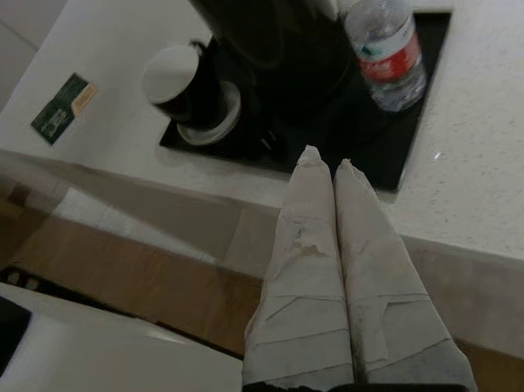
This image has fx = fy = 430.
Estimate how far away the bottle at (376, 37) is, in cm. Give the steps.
Actual span ≈ 6.0 cm
Opposite edges: (352, 47), (414, 22)
Span in pixels = √((414 − 352)² + (47 − 22)²) = 67 px
Depth = focal length × actual span ÷ span in pixels = 430 × 6.0 ÷ 67 = 38.5 cm
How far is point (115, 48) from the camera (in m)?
0.798
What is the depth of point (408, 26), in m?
0.392
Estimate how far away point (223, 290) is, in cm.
169.9
